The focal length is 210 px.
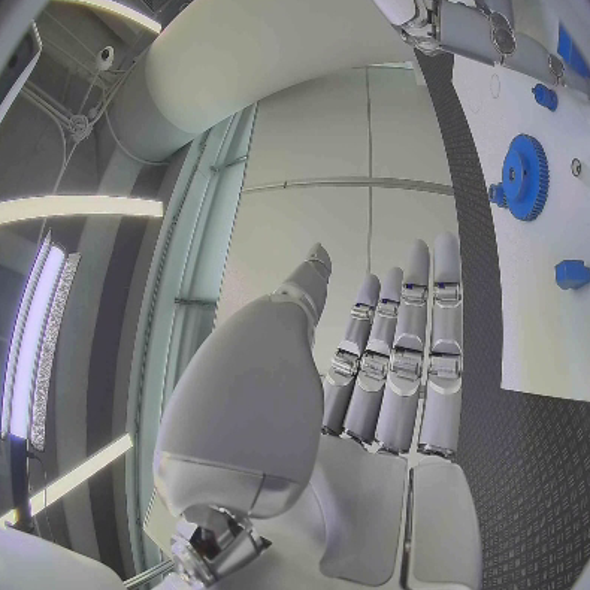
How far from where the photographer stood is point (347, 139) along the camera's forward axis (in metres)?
1.03

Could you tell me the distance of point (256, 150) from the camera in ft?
4.30

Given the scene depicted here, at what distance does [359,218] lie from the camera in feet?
3.04

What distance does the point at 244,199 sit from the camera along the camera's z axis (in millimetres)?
1263

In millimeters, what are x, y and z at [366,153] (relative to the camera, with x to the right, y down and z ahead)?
(377, -619, 966)

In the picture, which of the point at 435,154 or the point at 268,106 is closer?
the point at 435,154

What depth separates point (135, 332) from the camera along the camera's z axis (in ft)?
4.36

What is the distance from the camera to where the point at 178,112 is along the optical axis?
47.82 inches

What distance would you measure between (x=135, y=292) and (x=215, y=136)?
1.70 m

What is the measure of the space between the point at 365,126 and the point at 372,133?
0.229 ft

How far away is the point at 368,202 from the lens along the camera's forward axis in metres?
0.92

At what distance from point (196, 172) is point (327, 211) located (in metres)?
1.70

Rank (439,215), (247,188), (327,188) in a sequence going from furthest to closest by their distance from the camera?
(247,188), (327,188), (439,215)

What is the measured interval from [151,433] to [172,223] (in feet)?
5.22

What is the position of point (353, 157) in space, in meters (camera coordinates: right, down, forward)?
(0.309, -0.603, 0.994)

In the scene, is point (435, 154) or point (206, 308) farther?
point (206, 308)

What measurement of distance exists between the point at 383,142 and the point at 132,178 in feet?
6.74

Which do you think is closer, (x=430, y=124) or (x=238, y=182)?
(x=430, y=124)

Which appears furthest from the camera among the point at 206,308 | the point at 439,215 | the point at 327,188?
the point at 206,308

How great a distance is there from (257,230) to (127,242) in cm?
130.2

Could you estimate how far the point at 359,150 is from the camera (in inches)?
38.81

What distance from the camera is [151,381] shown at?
1.50 metres

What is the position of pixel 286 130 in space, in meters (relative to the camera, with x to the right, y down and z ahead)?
(-0.066, -0.896, 1.229)
